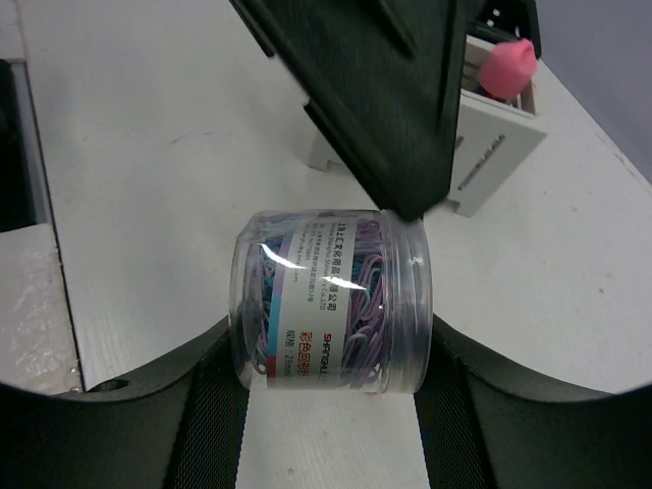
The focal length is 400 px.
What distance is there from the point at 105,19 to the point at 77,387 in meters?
0.418

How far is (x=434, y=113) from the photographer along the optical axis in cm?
8.8

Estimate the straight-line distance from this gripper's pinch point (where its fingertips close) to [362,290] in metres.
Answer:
0.049

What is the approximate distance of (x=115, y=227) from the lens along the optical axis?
34.3 centimetres

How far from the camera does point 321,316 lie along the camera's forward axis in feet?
0.331

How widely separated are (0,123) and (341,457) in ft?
1.298

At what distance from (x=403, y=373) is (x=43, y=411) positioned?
8.1cm

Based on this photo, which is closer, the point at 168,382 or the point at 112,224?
the point at 168,382

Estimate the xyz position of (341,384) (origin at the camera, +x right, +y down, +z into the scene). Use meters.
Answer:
(0.002, 0.036, 0.107)

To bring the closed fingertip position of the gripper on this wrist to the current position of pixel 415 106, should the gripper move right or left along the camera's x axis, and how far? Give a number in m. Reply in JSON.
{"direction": "right", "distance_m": 0.019}

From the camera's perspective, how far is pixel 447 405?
0.091m

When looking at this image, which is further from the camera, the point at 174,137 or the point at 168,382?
the point at 174,137

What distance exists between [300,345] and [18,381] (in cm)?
27.4

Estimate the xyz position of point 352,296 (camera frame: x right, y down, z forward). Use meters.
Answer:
(0.005, 0.012, 0.101)

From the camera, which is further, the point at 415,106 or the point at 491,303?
the point at 491,303

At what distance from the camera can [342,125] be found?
0.087 m

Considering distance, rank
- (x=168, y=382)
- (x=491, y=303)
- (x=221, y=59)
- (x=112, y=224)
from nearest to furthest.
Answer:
(x=168, y=382) → (x=112, y=224) → (x=491, y=303) → (x=221, y=59)

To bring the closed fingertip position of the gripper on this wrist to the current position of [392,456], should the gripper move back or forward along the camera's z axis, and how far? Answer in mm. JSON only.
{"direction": "forward", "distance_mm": 155}

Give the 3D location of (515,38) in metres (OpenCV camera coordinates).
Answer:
(0.181, -0.212, 0.396)

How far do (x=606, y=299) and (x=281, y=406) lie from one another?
36.4 centimetres

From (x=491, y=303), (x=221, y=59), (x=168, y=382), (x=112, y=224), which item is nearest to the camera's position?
(x=168, y=382)

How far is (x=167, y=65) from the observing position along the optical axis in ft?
1.468

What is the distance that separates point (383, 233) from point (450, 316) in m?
0.291

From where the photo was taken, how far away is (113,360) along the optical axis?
29.3cm

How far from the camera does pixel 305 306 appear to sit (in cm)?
10.1

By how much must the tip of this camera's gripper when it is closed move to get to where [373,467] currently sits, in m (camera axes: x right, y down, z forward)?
(0.031, 0.144, 0.149)

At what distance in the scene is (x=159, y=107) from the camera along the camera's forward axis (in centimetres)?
41.6
